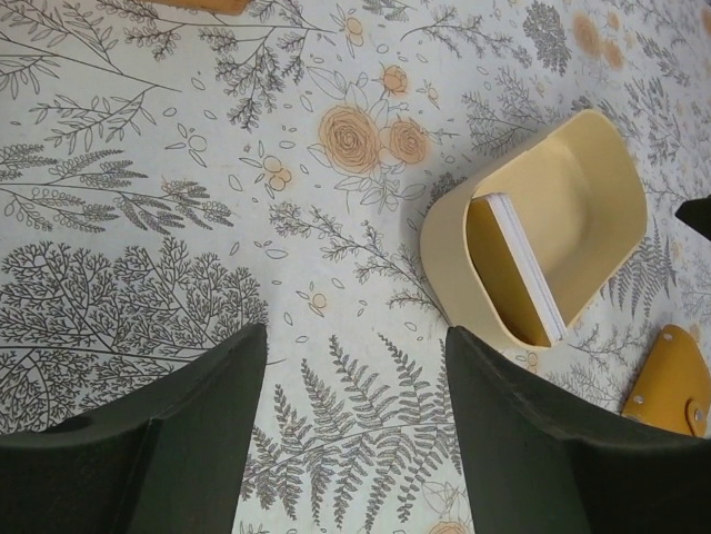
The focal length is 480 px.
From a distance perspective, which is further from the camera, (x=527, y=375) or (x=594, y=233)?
(x=594, y=233)

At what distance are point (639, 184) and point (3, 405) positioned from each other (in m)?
0.383

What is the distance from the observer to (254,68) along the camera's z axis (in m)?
0.243

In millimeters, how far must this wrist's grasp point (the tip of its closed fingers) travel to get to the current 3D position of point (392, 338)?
116

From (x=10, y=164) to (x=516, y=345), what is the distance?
24.0 centimetres

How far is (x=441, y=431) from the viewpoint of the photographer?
269 millimetres

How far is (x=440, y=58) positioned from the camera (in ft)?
1.032

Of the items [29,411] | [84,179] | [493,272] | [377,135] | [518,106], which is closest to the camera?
[29,411]

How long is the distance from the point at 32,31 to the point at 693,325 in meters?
0.534

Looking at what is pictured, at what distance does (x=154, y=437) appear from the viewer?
0.222 ft

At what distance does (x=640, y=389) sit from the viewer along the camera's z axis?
14.23 inches

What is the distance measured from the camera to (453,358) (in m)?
0.132

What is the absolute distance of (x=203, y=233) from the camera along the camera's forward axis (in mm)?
217

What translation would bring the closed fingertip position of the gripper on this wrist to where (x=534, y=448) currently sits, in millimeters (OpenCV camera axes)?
(27, 7, -79)

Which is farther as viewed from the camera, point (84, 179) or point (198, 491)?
point (84, 179)

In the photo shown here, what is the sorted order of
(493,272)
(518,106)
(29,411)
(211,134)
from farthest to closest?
1. (518,106)
2. (493,272)
3. (211,134)
4. (29,411)

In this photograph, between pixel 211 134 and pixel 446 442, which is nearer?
pixel 211 134

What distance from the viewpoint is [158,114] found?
8.45 inches

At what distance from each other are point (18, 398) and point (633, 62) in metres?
0.539

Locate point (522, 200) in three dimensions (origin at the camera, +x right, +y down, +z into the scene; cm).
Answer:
(11.6, -4.6, 32.8)

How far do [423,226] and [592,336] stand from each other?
179 mm

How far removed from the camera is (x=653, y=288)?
413 millimetres

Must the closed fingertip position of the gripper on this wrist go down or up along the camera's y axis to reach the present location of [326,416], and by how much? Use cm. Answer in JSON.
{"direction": "down", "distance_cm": 5.3}

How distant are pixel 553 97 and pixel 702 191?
0.802ft

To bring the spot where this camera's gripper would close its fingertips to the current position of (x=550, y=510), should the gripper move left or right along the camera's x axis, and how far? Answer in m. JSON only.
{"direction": "right", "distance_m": 0.027}

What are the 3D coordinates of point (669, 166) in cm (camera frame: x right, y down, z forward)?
(30.8, -9.9, 46.1)

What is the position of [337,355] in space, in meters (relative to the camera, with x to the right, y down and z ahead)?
(-0.009, 0.045, 0.242)
